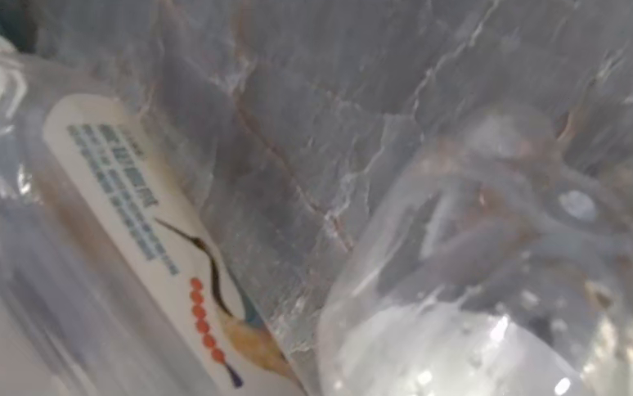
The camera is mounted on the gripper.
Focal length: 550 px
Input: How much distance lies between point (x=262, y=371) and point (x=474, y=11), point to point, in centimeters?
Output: Straight line: 8.2 cm.
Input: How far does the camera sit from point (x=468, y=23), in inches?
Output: Approximately 4.4 in.
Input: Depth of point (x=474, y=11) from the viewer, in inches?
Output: It's about 4.3 in away.
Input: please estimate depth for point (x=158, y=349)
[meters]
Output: About 0.118 m.
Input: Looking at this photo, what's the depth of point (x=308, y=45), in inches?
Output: That's 5.1 in.
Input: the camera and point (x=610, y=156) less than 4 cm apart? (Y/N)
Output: N
